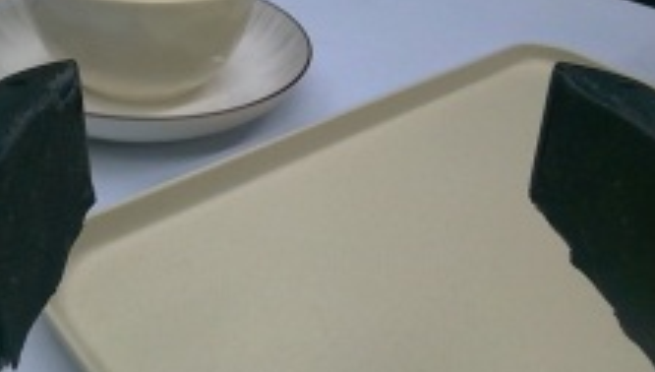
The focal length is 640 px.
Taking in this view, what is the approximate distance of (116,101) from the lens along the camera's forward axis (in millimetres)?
309

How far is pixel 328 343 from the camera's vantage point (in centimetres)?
22.3

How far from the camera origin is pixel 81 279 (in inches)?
8.86

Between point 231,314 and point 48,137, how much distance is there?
146 mm

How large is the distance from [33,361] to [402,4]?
405 mm

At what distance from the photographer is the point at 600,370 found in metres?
0.234

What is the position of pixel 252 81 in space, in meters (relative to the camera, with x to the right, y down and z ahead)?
(-0.043, -0.059, 0.353)

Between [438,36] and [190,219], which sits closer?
[190,219]

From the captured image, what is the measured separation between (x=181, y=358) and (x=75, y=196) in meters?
0.120

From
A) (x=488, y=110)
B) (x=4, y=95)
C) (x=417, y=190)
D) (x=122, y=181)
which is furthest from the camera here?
(x=488, y=110)

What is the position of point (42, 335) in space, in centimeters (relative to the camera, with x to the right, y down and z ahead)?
(-9.2, 4.8, 20.4)

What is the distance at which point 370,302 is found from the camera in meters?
0.241

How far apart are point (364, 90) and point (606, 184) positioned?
0.951 ft

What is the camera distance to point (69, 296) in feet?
0.714

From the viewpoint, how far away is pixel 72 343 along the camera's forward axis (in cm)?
19.0

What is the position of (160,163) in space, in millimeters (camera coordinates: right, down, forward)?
(-77, -10, 289)

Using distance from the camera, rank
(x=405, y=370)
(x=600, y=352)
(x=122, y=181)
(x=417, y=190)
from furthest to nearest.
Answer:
(x=417, y=190), (x=122, y=181), (x=600, y=352), (x=405, y=370)

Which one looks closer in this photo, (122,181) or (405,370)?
(405,370)

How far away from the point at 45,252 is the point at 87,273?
0.485 feet

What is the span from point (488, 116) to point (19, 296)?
1.066ft

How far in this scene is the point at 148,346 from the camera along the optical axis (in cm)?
20.7

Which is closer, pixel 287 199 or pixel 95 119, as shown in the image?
pixel 95 119

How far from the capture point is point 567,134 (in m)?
0.106
